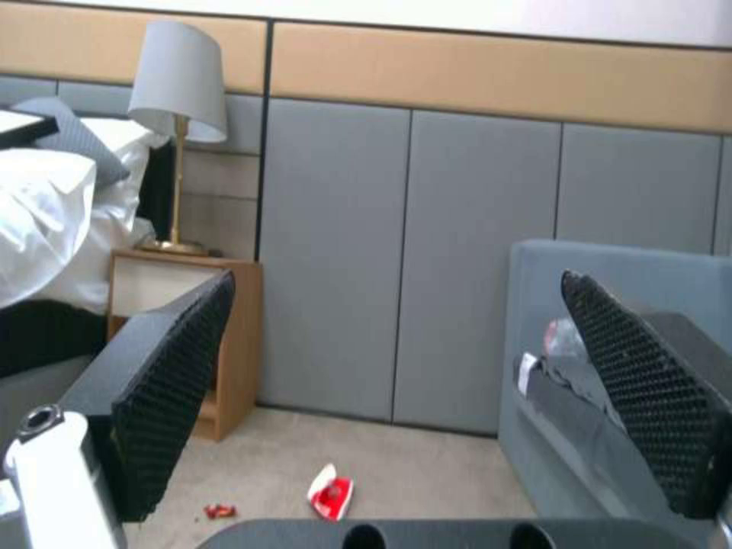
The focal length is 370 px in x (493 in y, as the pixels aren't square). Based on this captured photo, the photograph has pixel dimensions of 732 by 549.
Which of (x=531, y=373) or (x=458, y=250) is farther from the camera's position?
(x=458, y=250)

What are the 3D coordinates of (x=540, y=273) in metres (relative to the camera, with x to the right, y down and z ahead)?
(0.574, -0.002, 1.235)

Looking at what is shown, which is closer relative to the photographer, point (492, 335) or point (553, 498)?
point (553, 498)

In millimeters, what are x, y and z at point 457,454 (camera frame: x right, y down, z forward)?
(303, 459, 1258)

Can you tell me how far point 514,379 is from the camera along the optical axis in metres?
1.134

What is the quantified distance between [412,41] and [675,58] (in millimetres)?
955

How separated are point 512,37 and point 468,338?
0.867m

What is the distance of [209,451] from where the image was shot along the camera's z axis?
1.121 metres

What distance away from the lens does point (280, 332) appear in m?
1.473

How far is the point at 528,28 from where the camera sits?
1.396m

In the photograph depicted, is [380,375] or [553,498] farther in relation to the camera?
[380,375]

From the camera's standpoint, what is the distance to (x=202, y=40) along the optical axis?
125.5 cm

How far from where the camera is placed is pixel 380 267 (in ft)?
4.717

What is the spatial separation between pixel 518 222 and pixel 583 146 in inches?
12.48

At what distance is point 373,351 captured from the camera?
56.84 inches

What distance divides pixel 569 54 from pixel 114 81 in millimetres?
1766

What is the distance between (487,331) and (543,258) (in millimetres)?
295

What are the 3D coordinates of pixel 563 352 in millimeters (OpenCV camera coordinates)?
(534, 161, 1011)

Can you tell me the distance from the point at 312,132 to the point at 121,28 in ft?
2.703

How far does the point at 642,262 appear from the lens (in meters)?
1.211

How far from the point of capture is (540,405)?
935mm
